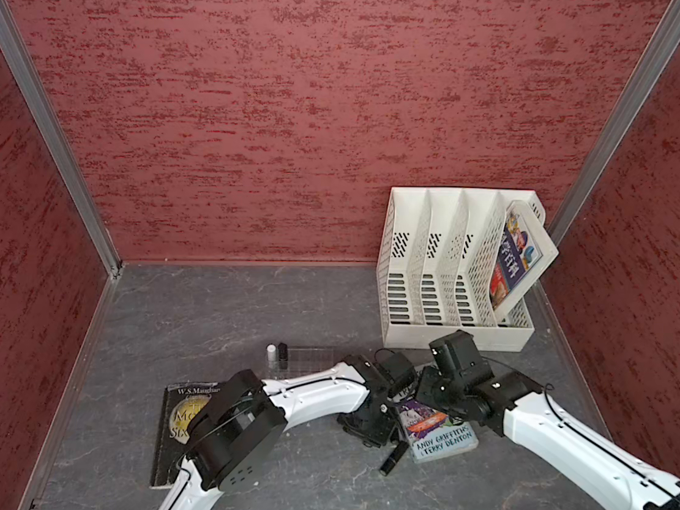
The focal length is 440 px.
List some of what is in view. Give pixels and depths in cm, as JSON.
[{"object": "black lipstick", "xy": [386, 467], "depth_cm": 86.7}, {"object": "colourful book in rack", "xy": [521, 250], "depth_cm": 97.0}, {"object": "white file organizer rack", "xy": [435, 255], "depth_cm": 117.7}, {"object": "clear acrylic lipstick organizer", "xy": [300, 363], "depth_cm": 101.2}, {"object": "blue Treehouse book", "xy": [432, 434], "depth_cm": 90.1}, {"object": "black Maugham book", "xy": [177, 401], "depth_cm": 94.8}]
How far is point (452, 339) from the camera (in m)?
0.660
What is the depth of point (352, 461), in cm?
89.0
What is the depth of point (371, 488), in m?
0.858
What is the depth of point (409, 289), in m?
1.175
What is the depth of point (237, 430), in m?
0.560
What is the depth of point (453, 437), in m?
0.890
